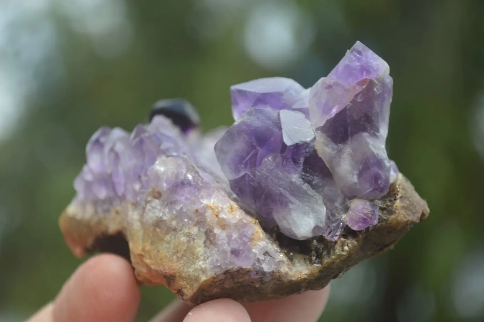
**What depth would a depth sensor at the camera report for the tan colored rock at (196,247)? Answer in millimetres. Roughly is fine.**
126

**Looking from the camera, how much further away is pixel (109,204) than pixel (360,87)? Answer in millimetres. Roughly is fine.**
27

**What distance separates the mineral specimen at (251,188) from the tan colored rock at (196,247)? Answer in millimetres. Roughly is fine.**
16

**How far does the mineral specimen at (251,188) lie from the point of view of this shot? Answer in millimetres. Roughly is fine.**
128

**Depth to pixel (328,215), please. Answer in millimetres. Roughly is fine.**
127

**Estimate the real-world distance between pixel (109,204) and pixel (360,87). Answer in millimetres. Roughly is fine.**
65

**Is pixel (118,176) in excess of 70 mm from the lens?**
Yes.

